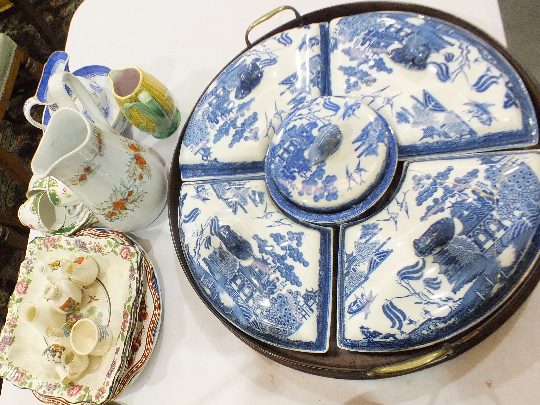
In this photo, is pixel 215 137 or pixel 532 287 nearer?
pixel 532 287

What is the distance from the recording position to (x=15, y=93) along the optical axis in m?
2.13

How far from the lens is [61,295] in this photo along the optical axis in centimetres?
81

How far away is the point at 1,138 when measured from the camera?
87.8 inches

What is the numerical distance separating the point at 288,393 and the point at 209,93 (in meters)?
0.66

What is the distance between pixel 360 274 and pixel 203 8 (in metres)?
0.97

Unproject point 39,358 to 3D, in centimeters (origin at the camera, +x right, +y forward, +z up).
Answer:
(-55, 83, -37)

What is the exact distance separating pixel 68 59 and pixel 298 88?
813 mm

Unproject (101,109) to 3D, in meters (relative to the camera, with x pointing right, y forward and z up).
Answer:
(-0.45, 0.93, 0.25)

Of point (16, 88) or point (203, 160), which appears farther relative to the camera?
point (16, 88)

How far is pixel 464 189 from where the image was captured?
1.85 ft

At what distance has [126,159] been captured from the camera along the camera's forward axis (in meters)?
0.76

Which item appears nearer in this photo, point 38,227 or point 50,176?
point 50,176

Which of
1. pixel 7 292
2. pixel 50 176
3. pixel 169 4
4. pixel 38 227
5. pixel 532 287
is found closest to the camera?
pixel 532 287

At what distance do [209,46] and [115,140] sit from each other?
485 millimetres

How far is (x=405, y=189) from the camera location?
0.60 meters

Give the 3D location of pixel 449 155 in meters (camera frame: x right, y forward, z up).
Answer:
(0.32, 0.62, 0.08)

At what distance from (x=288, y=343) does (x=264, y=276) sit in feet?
0.41

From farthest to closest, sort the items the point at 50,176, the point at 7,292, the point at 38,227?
the point at 7,292, the point at 38,227, the point at 50,176

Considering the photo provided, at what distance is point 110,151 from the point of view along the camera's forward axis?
0.72m

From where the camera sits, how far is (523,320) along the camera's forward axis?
635mm

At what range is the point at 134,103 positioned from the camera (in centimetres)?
82

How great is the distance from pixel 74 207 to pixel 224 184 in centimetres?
56
